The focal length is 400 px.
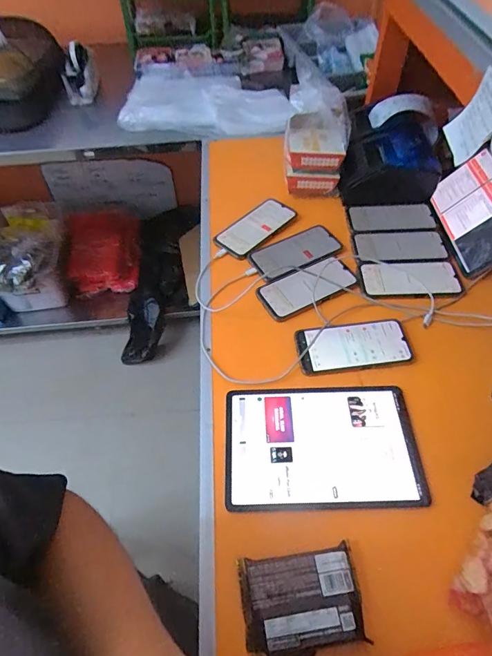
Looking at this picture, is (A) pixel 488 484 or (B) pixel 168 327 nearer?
(A) pixel 488 484

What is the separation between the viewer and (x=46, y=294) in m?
1.523

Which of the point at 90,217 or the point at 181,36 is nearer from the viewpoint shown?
the point at 181,36

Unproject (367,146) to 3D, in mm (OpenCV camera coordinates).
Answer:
(245, -364, 804)

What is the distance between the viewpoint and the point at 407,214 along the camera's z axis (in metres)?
0.772

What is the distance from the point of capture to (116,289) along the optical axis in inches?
63.92

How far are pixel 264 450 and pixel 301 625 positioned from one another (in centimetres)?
18.9

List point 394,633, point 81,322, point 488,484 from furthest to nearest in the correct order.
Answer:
point 81,322, point 488,484, point 394,633

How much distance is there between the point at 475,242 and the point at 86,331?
4.627 feet

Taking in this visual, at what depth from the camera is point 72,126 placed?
1105mm

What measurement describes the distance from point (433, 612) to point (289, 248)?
0.563 m

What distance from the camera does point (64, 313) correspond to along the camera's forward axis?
1.614 metres

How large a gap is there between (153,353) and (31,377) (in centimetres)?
52.5

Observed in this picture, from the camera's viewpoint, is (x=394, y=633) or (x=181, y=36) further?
(x=181, y=36)

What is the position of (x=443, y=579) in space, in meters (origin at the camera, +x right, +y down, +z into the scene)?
(0.212, 0.270, 0.430)

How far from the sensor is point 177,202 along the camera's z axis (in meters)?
2.017

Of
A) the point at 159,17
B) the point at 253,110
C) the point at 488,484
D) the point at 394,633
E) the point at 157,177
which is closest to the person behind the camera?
the point at 394,633

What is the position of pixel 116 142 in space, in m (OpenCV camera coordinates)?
(-0.335, -0.480, 1.037)

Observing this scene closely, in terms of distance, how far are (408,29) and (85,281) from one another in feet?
4.221

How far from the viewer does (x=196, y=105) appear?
3.483ft

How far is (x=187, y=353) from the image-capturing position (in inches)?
61.62

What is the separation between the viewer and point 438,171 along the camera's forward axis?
76.2 centimetres

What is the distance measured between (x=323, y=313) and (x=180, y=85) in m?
0.882
